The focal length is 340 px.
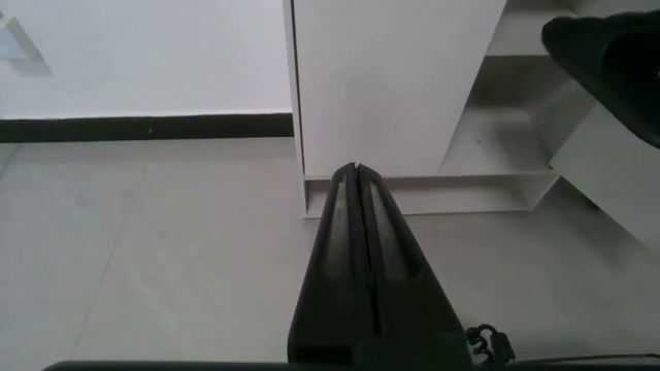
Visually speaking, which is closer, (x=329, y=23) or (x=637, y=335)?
(x=329, y=23)

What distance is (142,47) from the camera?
0.73 m

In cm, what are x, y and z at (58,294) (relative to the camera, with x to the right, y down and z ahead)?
(-53.1, 20.9, 66.6)

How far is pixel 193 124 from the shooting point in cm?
87.2

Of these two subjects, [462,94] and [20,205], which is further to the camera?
[20,205]

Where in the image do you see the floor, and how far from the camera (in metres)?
(155, 258), 0.713 metres

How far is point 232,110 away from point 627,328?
98.8 cm

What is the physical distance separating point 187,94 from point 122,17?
0.20m

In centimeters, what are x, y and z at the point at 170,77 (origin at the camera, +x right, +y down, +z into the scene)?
(-36.3, -26.5, 78.9)

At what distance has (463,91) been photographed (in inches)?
20.18

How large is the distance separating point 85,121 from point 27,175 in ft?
0.64

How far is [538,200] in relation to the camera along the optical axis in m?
0.77

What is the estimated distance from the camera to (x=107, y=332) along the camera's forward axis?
0.62 metres

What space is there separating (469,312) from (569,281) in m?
0.24

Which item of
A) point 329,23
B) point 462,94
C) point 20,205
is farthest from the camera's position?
point 20,205

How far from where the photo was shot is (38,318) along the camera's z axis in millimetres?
638

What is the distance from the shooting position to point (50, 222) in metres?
0.76

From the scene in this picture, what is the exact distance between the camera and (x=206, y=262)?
0.71m
